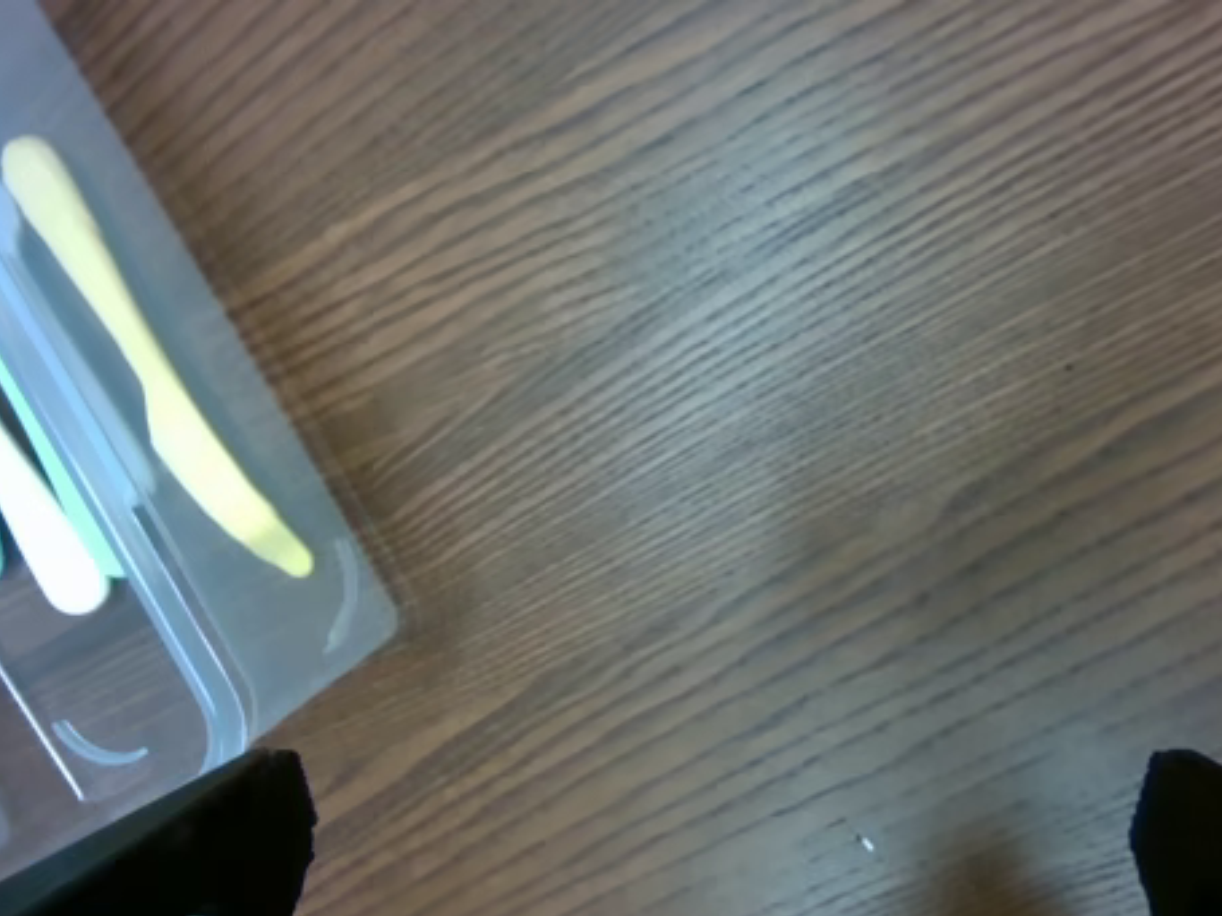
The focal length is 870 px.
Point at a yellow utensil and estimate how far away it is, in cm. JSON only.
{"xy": [189, 447], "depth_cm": 28.9}
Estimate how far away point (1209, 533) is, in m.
0.25
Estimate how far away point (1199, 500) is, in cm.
24.6
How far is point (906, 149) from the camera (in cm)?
24.9
